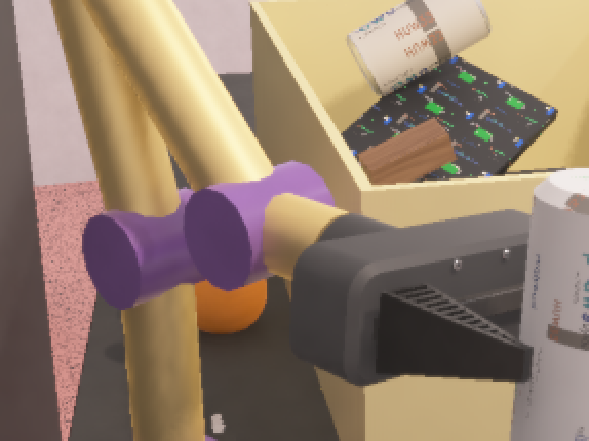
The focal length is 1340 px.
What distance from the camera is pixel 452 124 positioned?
4.003 ft

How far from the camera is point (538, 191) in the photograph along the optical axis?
552mm

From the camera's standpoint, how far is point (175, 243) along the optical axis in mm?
788

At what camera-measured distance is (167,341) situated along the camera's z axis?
811 mm

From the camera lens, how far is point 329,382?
97.7 cm

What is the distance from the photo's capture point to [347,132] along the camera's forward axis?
1.210 meters

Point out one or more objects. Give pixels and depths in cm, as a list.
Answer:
- block (409,154): 113.3 cm
- can (419,33): 120.5 cm
